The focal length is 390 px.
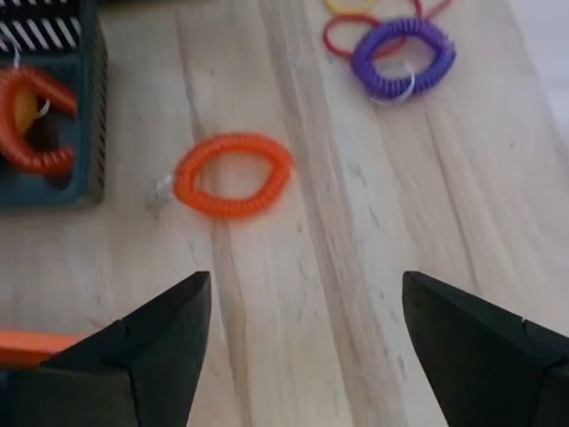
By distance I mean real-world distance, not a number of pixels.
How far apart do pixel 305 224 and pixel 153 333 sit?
12.2 centimetres

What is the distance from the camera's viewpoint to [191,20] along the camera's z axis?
0.689 ft

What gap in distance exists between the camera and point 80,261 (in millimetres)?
175

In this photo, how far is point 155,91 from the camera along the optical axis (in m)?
0.20

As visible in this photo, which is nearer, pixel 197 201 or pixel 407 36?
pixel 197 201

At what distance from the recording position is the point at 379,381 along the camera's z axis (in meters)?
0.17

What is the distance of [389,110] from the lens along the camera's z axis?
202mm

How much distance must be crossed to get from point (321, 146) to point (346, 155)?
0.044 feet

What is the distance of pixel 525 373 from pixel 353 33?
19.5cm

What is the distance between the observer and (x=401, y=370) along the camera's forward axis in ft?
0.56

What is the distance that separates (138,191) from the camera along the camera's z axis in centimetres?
18.4

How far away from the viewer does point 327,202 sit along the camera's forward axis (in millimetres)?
188

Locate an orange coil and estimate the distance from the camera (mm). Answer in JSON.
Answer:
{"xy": [232, 176], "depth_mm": 189}

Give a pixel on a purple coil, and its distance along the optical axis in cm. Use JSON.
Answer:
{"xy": [403, 53], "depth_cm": 21.1}

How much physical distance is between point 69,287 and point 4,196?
56mm

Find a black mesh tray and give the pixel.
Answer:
(91,119)

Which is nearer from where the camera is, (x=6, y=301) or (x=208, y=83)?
(x=6, y=301)

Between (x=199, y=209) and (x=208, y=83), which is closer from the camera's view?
(x=199, y=209)

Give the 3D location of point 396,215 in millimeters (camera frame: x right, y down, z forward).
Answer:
(54, 1, 188)

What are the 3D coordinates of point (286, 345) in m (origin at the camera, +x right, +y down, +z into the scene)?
(0.001, 0.059, 0.171)
